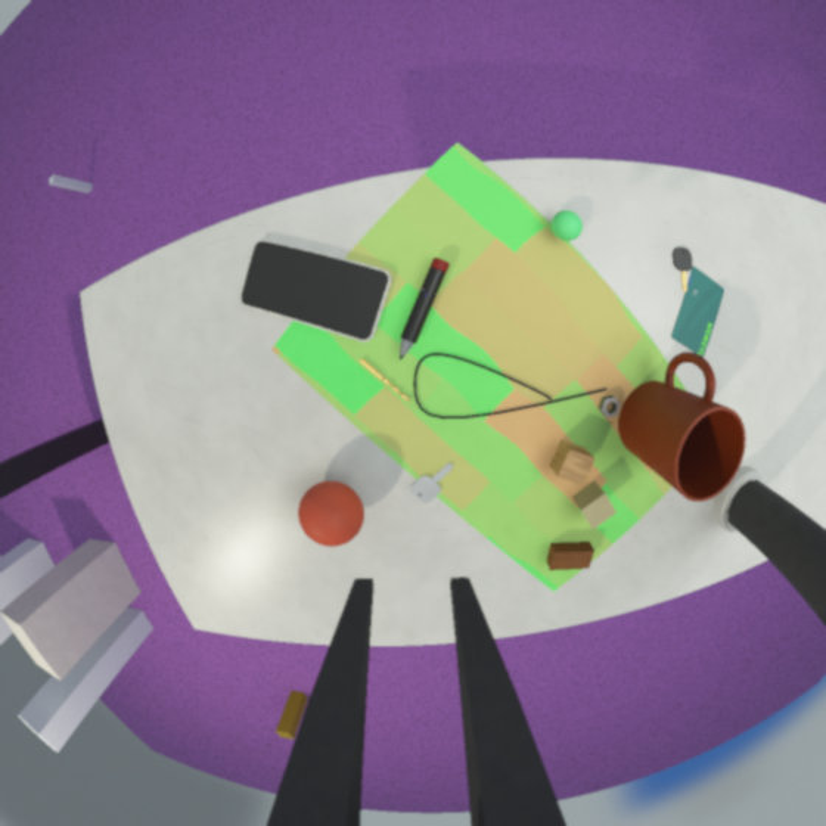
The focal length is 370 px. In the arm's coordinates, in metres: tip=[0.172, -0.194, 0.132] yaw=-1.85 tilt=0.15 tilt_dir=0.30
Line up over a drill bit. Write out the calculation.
Drill bit: pixel (382, 378)
Going straight down, the gripper lands at: (429, 419)
Error right in the image ≈ -0.044 m
Error up in the image ≈ 0.040 m
Image right, in the arm's axes = (cos(yaw), sin(yaw)) = (cos(-1.85), sin(-1.85)) = (-0.276, -0.961)
Image up, in the arm's axes = (-sin(yaw), cos(yaw)) = (0.961, -0.276)
Move = error right · image right + error up · image up = -0.044 · (-0.276, -0.961) + 0.040 · (0.961, -0.276) = (0.051, 0.031) m
Goal = tip + move = (0.172, -0.194) + (0.051, 0.031) = (0.223, -0.163) m
Length of the move = √(0.051² + 0.031²) = 0.060 m
Lined up before moving (within 0.02 m)? 0.060 ≥ 0.02, so no
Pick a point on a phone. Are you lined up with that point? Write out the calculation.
Phone: pixel (316, 289)
Going straight down, the gripper lands at: (429, 419)
Error right in the image ≈ -0.105 m
Error up in the image ≈ 0.125 m
Image right, in the arm's axes = (cos(yaw), sin(yaw)) = (cos(-1.85), sin(-1.85)) = (-0.276, -0.961)
Image up, in the arm's axes = (-sin(yaw), cos(yaw)) = (0.961, -0.276)
Move = error right · image right + error up · image up = -0.105 · (-0.276, -0.961) + 0.125 · (0.961, -0.276) = (0.149, 0.066) m
Goal = tip + move = (0.172, -0.194) + (0.149, 0.066) = (0.321, -0.128) m
Length of the move = √(0.149² + 0.066²) = 0.163 m
Lined up (within 0.02 m)? 0.163 ≥ 0.02, so no
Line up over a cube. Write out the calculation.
Cube: pixel (571, 462)
Going straight down, the gripper lands at: (429, 419)
Error right in the image ≈ 0.135 m
Error up in the image ≈ -0.033 m
Image right, in the arm's axes = (cos(yaw), sin(yaw)) = (cos(-1.85), sin(-1.85)) = (-0.276, -0.961)
Image up, in the arm's axes = (-sin(yaw), cos(yaw)) = (0.961, -0.276)
Move = error right · image right + error up · image up = 0.135 · (-0.276, -0.961) + (-0.033) · (0.961, -0.276) = (-0.069, -0.121) m
Goal = tip + move = (0.172, -0.194) + (-0.069, -0.121) = (0.103, -0.315) m
Length of the move = √((-0.069)² + (-0.121)²) = 0.139 m
Lined up before moving (within 0.02 m)? 0.139 ≥ 0.02, so no
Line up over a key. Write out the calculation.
Key: pixel (429, 486)
Going straight down, the gripper lands at: (429, 419)
Error right in the image ≈ 0.001 m
Error up in the image ≈ -0.069 m
Image right, in the arm's axes = (cos(yaw), sin(yaw)) = (cos(-1.85), sin(-1.85)) = (-0.276, -0.961)
Image up, in the arm's axes = (-sin(yaw), cos(yaw)) = (0.961, -0.276)
Move = error right · image right + error up · image up = 0.001 · (-0.276, -0.961) + (-0.069) · (0.961, -0.276) = (-0.067, 0.018) m
Goal = tip + move = (0.172, -0.194) + (-0.067, 0.018) = (0.105, -0.176) m
Length of the move = √((-0.067)² + 0.018²) = 0.069 m
Lined up before moving (within 0.02 m)? 0.069 ≥ 0.02, so no
